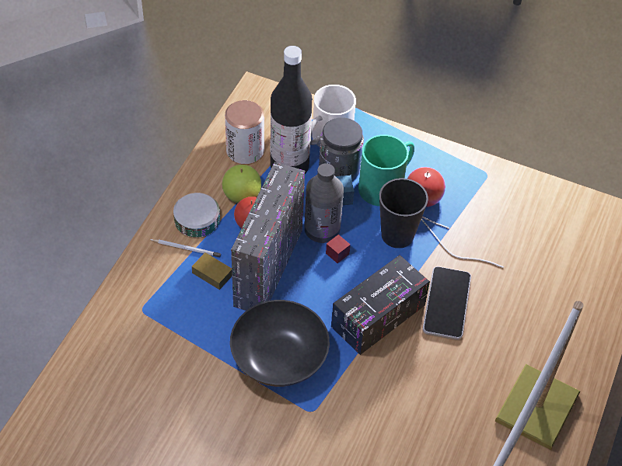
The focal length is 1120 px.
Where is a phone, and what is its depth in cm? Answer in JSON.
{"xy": [447, 303], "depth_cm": 200.0}
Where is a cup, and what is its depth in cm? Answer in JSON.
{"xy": [404, 203], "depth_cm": 207.5}
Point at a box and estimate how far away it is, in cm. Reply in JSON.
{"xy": [267, 237], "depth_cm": 186.9}
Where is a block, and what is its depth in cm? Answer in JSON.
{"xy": [211, 270], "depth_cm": 200.9}
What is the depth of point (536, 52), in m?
3.74
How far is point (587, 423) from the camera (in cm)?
187.2
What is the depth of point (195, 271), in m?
2.02
